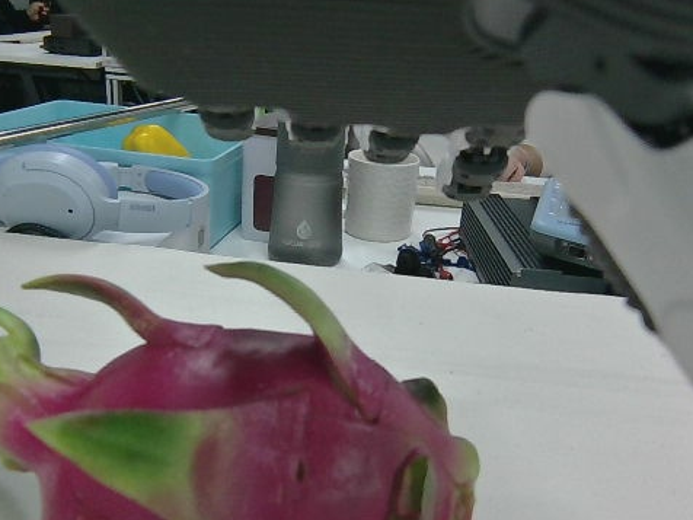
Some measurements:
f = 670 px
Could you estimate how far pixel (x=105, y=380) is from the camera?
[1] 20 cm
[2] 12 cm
[1]
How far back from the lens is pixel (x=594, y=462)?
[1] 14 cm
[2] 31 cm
[2]
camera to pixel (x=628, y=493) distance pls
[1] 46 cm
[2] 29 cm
[2]
